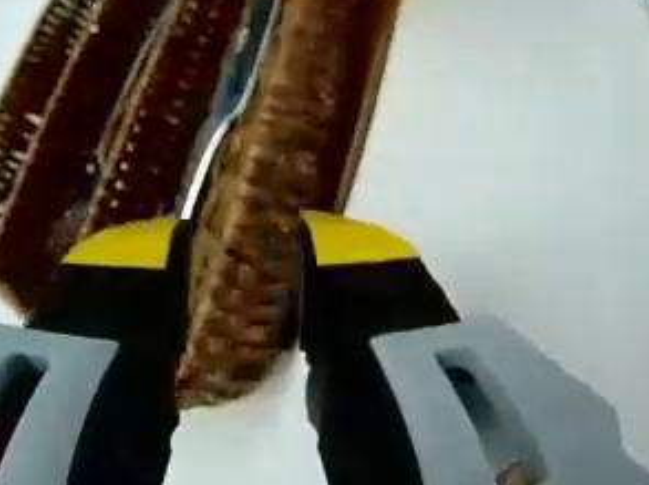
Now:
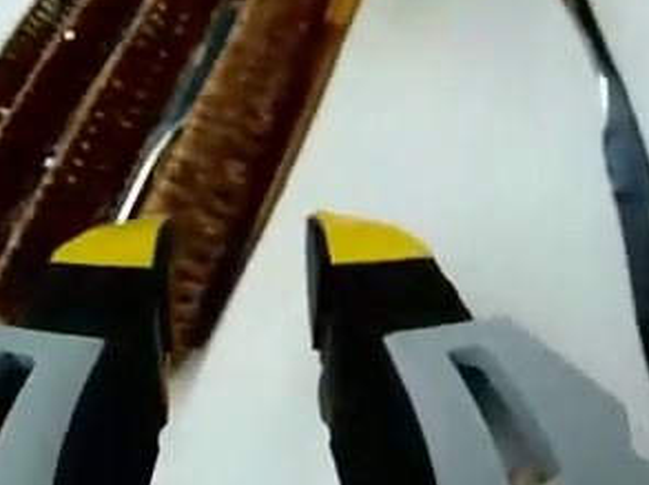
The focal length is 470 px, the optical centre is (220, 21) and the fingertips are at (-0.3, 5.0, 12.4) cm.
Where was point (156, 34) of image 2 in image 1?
[193, 21]
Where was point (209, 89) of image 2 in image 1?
[275, 79]
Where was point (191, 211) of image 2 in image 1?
[268, 211]
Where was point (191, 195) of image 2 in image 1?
[268, 195]
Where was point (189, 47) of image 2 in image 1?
[228, 31]
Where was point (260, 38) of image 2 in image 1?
[317, 18]
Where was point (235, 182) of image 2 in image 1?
[306, 174]
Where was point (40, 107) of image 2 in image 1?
[75, 111]
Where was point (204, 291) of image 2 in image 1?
[286, 291]
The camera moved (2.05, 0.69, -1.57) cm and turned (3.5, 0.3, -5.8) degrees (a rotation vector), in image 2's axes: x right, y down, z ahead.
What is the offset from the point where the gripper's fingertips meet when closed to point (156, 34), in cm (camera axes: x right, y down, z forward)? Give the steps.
Match in image 1: (193, 21)
Lens distortion: small
Corrected for the turn = (193, 21) rotated by (-3.5, -0.3, 5.8) degrees = (189, 47)
Parallax in x = 189 - 156 = 33 px
Pixels from centre = 189 - 220 = -31 px
Depth = (focal length · move right - pixels from centre · move ahead) / parallax = (470 · 2.05 - (-31) · (-1.57)) / 33 = (963.5 - 48.67) / 33 = 914.83 / 33 = 27.7 cm
Right of the camera = (x - centre x) · depth / focal length = (156 - 220) · 27.7 / 470 = -3.8 cm
Down from the camera = (y - centre y) · depth / focal length = (34 - 21) · 27.7 / 470 = 0.8 cm
From the fingertips = (right, down, depth) - fingertips = (-3.8, 0.8, 27.7) - (-0.3, 5.0, 12.4) = (-3.5, -4.2, 15.3) cm
Would closing now pinch that exact spot? no
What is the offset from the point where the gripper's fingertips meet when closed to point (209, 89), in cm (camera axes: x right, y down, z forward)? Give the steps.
Match in image 1: (275, 79)
Lens distortion: small
Corrected for the turn = (275, 79) rotated by (-3.5, -0.3, 5.8) degrees = (265, 114)
Parallax in x = 265 - 209 = 56 px
Pixels from centre = 265 - 220 = 45 px
Depth = (focal length · move right - pixels from centre · move ahead) / parallax = (470 · 2.05 - 45 · (-1.57)) / 56 = (963.5 - (-70.65)) / 56 = 1034.15 / 56 = 18.5 cm
Right of the camera = (x - centre x) · depth / focal length = (209 - 220) · 18.5 / 470 = -0.4 cm
Down from the camera = (y - centre y) · depth / focal length = (89 - 21) · 18.5 / 470 = 2.7 cm
From the fingertips = (right, down, depth) - fingertips = (-0.4, 2.7, 18.5) - (-0.3, 5.0, 12.4) = (-0.1, -2.3, 6.1) cm
Would closing now pinch that exact spot? no
